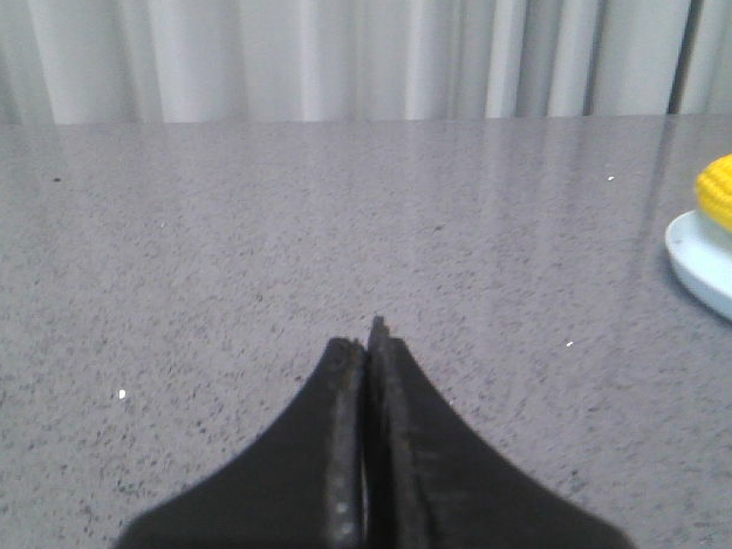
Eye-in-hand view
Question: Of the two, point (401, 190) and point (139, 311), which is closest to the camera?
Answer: Pretty sure it's point (139, 311).

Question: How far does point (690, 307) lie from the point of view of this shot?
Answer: Estimated at 0.34 metres.

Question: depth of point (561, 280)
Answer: 0.36 metres or so.

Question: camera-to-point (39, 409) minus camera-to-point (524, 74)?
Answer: Close to -0.47 metres.

